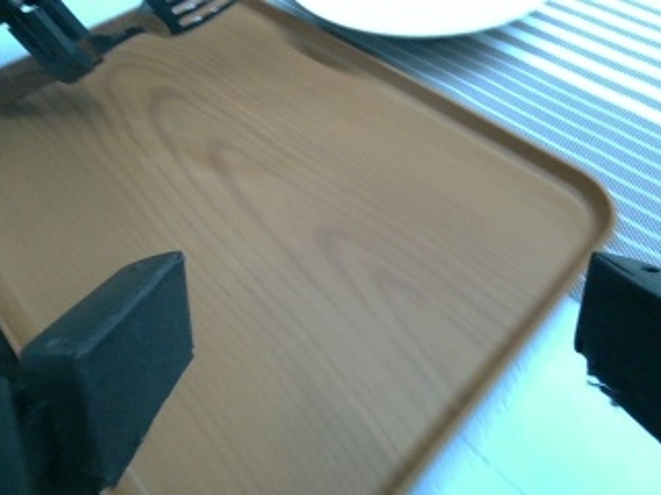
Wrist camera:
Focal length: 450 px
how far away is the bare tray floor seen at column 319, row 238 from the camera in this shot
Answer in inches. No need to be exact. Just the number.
9
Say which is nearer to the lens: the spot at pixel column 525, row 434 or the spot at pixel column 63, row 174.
spot at pixel column 525, row 434
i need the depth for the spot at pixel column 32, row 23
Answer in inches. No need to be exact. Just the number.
10
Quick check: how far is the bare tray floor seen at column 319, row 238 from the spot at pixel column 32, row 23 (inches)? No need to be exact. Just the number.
8
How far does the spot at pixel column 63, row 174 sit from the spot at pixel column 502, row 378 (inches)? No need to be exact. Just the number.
11
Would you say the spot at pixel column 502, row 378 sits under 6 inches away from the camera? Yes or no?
No.
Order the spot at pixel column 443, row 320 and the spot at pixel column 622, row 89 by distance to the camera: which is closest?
spot at pixel column 443, row 320
